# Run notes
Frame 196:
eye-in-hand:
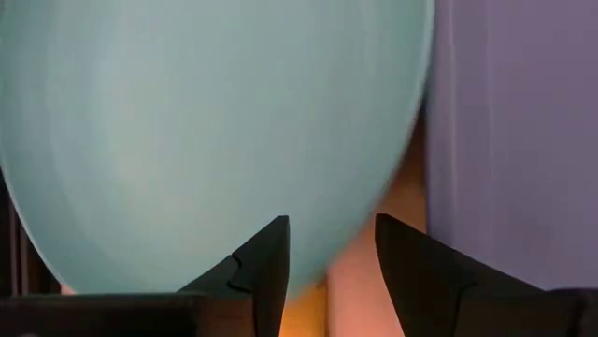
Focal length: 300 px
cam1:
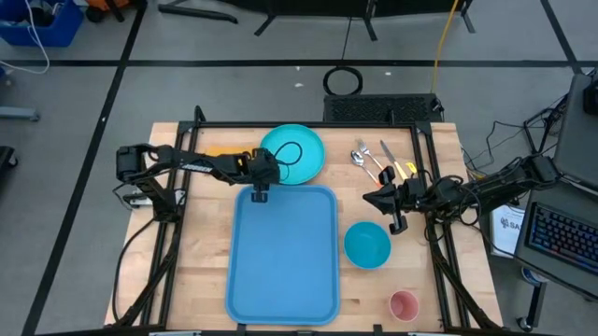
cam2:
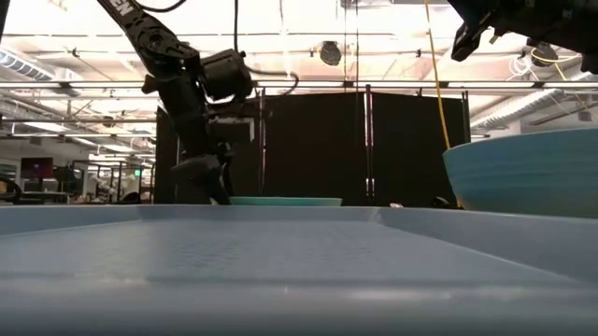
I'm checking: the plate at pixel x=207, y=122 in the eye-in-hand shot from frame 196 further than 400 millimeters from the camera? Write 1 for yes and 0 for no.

0

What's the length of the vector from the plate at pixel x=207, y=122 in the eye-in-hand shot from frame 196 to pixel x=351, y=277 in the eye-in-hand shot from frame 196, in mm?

~100 millimeters

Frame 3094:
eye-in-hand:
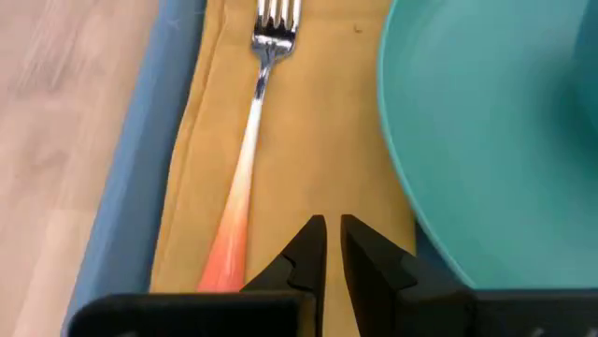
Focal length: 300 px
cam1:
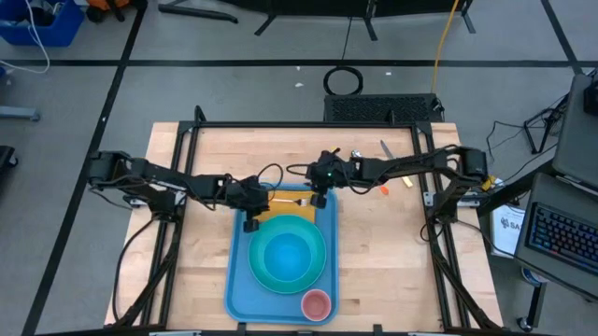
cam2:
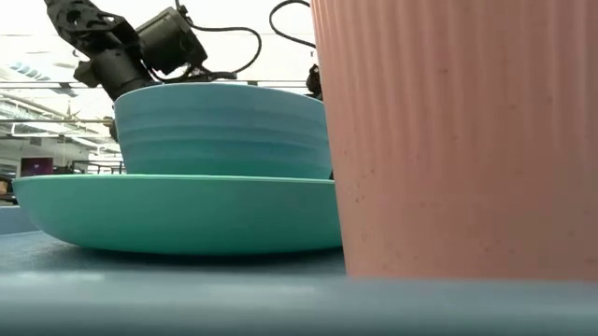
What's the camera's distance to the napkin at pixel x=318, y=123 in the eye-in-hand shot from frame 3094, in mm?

~151 millimeters

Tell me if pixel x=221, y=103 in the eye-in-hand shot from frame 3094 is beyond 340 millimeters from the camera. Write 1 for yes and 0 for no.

0

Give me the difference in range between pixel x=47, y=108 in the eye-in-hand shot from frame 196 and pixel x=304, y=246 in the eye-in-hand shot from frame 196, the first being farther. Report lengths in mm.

~58 millimeters

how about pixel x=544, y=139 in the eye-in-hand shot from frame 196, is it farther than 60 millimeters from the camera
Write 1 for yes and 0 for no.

1

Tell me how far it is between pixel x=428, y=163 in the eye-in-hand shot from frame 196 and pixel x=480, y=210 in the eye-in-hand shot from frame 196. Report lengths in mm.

~26 millimeters

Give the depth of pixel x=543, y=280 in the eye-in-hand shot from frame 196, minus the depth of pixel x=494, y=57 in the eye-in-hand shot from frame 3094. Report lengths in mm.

-57 millimeters

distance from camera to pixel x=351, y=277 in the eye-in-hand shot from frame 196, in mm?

~129 millimeters

